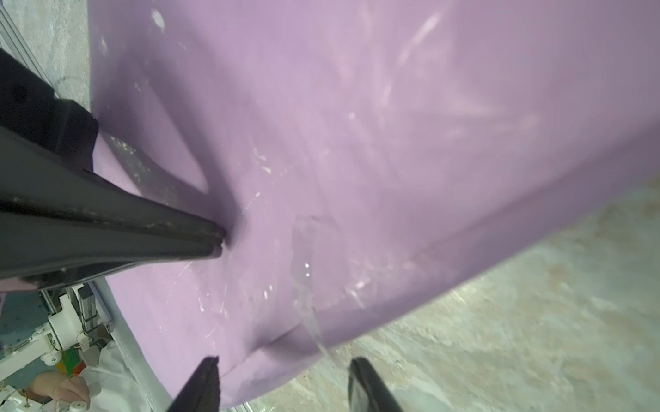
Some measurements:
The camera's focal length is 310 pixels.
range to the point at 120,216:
3.0 in
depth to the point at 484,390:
6.0 in
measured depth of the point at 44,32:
13.6 in
